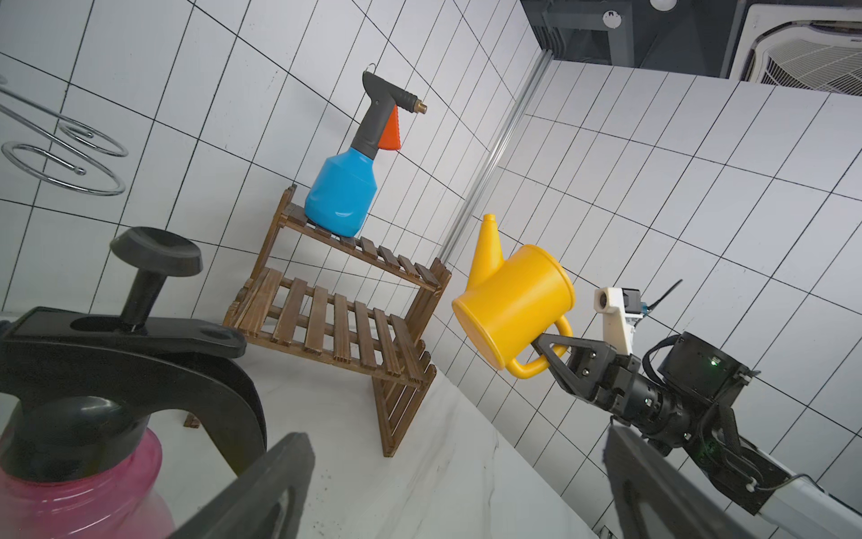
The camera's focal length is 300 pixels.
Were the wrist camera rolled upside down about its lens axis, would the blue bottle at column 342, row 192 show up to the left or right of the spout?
right
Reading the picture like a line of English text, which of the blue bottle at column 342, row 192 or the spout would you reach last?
the spout
